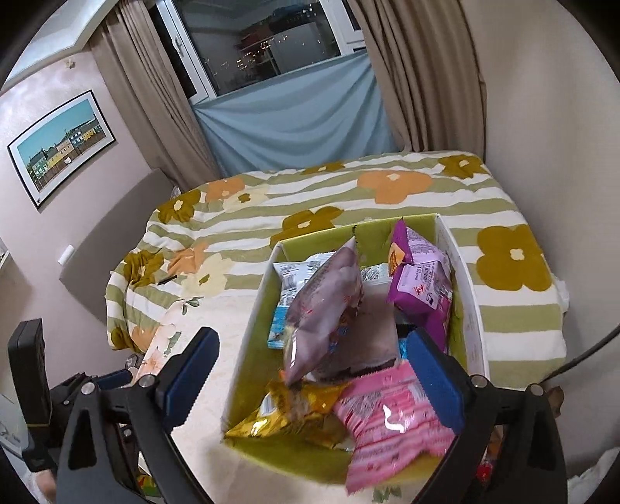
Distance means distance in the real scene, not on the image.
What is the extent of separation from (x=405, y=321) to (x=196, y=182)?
167.3 cm

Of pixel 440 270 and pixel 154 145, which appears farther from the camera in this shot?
pixel 154 145

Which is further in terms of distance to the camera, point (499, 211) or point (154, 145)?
point (154, 145)

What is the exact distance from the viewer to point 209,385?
36.3cm

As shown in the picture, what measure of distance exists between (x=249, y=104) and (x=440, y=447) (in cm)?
167.0

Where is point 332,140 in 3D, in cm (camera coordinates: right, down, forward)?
(12.9, -78.5, 134.9)

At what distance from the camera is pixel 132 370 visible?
401 millimetres

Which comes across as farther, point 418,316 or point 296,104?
point 296,104

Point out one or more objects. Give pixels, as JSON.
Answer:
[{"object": "window", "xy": [263, 42]}]

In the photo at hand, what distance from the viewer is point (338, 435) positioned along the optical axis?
207 mm

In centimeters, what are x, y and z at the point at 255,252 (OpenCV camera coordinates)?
(-21.2, -4.8, 89.2)

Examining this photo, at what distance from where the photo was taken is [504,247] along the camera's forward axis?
52.0cm

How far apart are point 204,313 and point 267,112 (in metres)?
1.317

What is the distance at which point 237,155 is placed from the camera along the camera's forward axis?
1517mm

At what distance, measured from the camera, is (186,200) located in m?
1.243

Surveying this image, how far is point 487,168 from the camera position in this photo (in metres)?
0.974

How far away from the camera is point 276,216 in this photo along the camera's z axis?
3.247 ft

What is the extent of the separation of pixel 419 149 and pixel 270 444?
140.9 centimetres
